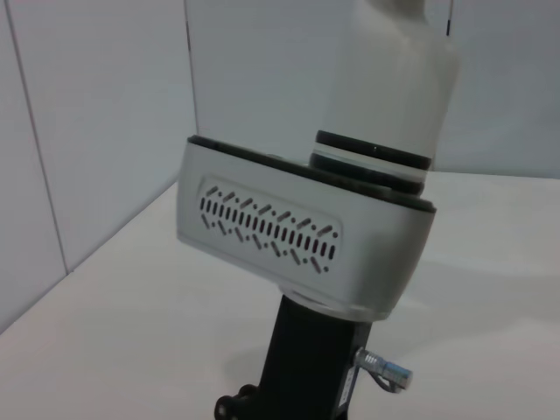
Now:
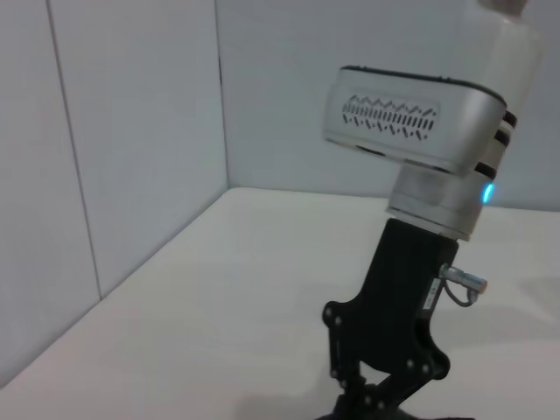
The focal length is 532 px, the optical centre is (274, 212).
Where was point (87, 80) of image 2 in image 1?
[43, 42]
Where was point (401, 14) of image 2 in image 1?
out of view
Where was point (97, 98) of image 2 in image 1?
[55, 61]
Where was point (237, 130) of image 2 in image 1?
[207, 98]
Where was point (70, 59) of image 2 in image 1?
[23, 19]
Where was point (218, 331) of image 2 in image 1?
[190, 303]
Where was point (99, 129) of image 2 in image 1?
[58, 95]
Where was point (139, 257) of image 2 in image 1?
[107, 230]
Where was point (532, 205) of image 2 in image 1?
[506, 171]
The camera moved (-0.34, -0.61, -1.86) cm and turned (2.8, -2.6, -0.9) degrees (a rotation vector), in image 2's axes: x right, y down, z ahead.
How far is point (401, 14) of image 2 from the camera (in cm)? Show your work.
Match in image 1: out of view, so can't triangulate
Depth ≈ 77.6 cm
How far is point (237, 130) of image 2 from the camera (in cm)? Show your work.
Match in image 1: (207, 98)
Lens distortion: small
Corrected for the turn = (207, 98) rotated by (-2.8, 2.6, 0.9) degrees = (233, 125)
Parallax in y = 125 - 130 = -5 px, too small to triangulate
Depth ≈ 92.0 cm
